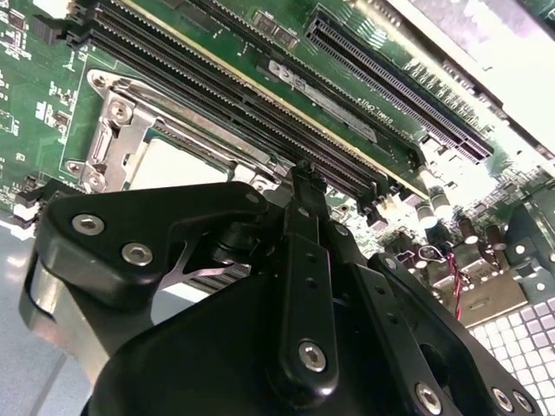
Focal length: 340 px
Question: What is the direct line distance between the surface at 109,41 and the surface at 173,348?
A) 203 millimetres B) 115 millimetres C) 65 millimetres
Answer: B

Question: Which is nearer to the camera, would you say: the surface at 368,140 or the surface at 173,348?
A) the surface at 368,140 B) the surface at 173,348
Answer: B

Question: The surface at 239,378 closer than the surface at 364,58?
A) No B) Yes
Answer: B

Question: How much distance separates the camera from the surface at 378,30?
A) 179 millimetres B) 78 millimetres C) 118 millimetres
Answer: C

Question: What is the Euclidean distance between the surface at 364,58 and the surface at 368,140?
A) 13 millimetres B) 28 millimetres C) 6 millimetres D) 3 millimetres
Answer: B

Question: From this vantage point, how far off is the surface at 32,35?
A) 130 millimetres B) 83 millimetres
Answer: A

